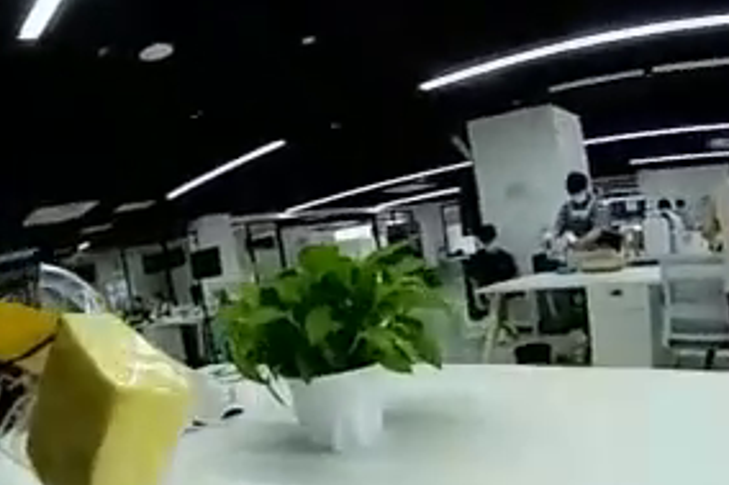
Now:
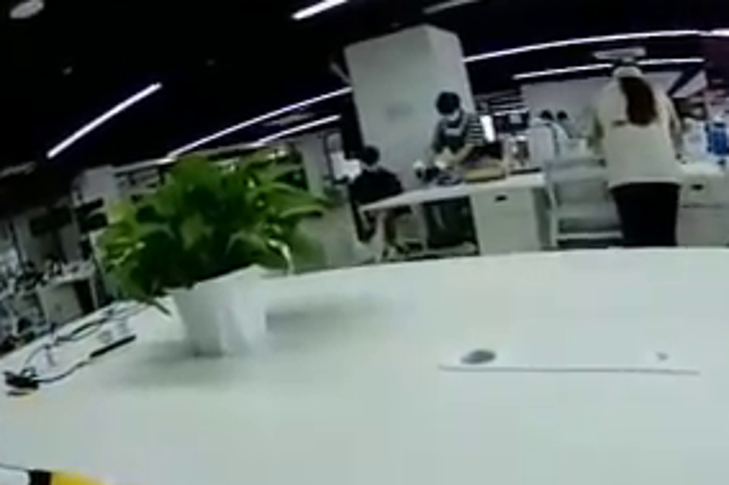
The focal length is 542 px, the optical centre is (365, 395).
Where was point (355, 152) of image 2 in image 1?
[473, 228]
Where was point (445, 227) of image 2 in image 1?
[557, 314]
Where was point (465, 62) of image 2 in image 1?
[586, 145]
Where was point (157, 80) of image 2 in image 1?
[282, 138]
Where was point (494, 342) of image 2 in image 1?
[616, 481]
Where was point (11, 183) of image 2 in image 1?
[128, 218]
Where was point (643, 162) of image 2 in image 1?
out of view
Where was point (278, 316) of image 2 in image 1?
[394, 415]
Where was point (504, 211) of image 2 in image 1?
[619, 307]
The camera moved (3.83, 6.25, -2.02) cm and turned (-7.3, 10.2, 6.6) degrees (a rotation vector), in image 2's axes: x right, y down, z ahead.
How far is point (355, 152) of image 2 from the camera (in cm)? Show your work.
In image 1: (473, 228)
Lens distortion: too large to triangulate
Depth by eye ≈ 573.8 cm
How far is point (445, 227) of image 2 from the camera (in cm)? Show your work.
In image 1: (557, 314)
Lens distortion: too large to triangulate
Depth by eye ≈ 398.2 cm
